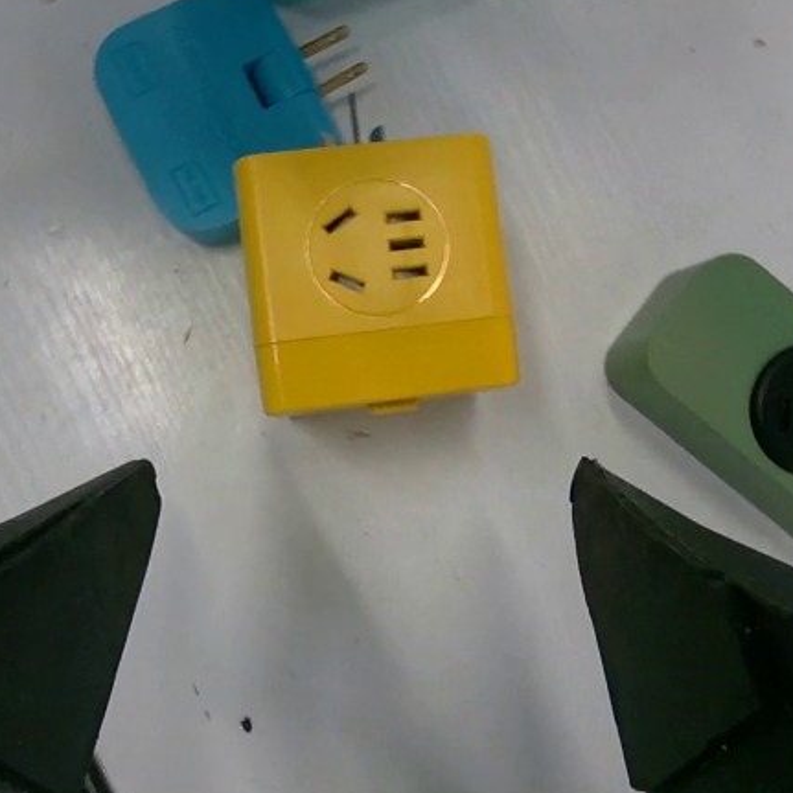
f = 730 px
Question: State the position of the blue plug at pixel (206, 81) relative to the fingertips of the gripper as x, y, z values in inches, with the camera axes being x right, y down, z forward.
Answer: (-1.8, -4.1, 2.1)

